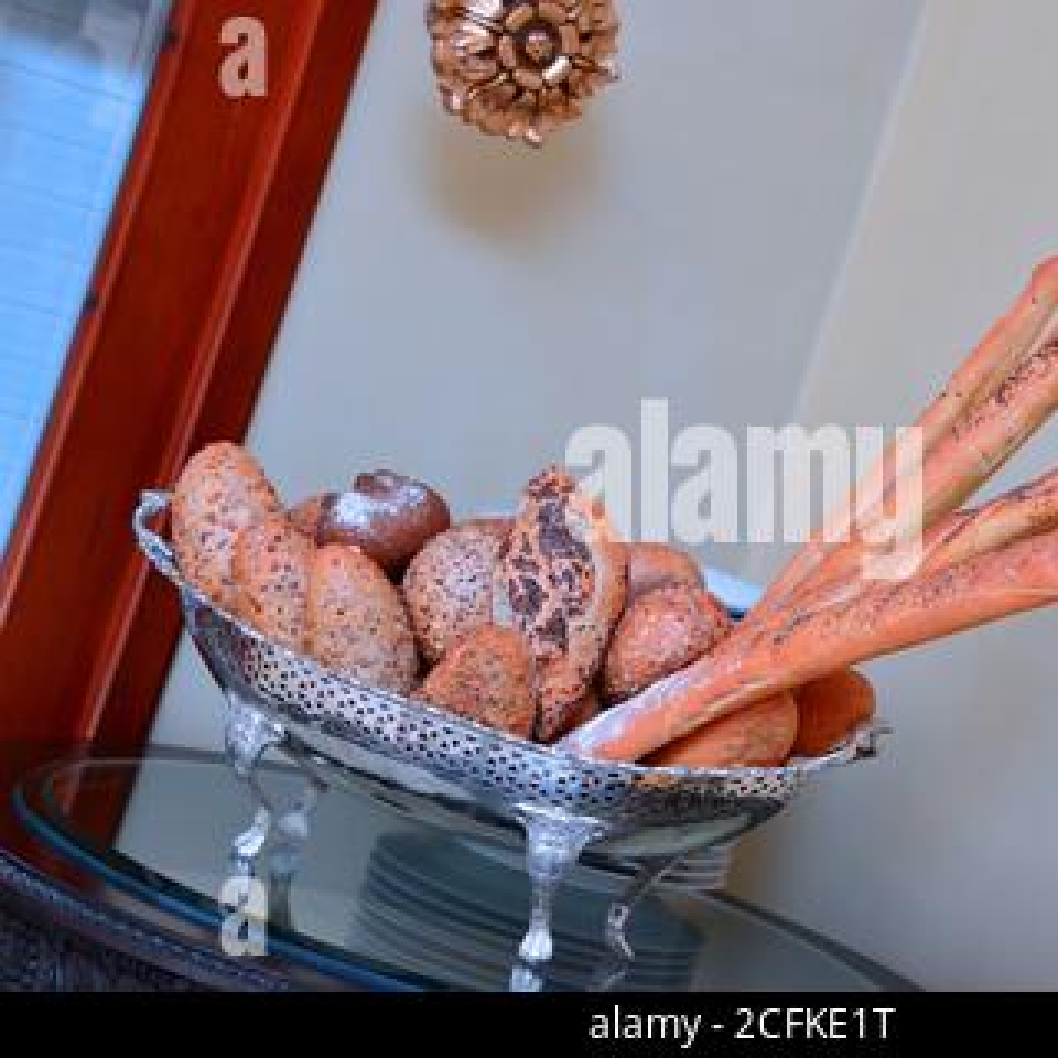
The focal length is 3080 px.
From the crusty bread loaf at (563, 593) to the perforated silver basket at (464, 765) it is 0.12 meters.
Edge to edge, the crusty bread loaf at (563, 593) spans 0.07 meters.
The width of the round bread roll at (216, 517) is 0.06 meters.
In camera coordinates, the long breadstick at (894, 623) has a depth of 1.65 meters.
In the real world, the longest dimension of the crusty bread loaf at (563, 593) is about 0.14 meters.
